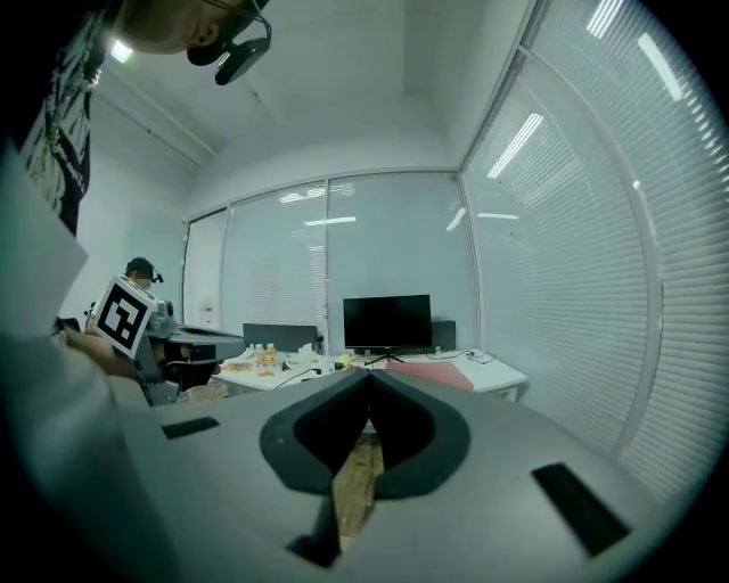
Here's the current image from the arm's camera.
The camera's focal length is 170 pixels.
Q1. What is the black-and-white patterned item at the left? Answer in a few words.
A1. A square fiducial marker

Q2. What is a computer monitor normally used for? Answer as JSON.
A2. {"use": "displaying images and text from a computer"}

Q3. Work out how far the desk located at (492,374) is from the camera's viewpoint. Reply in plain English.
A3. About 79.5 centimetres.

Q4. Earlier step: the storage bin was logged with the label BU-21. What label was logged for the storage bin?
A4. The storage bin was logged with the label BU-21.

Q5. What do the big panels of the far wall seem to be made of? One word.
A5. Glass

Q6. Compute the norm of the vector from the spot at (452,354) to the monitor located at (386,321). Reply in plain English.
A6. Roughly 57.0 centimetres.

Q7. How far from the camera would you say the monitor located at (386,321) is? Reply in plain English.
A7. 117.5 centimetres or so.

